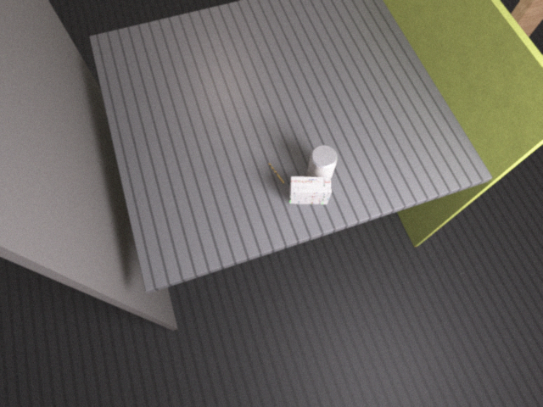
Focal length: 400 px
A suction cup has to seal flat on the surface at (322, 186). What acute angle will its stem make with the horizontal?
~90 degrees
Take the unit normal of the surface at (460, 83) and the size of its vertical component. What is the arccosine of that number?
~90 degrees
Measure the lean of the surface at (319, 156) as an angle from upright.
~90 degrees
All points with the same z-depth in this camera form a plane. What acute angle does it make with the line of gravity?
~67 degrees
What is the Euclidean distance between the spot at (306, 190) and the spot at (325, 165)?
~8cm
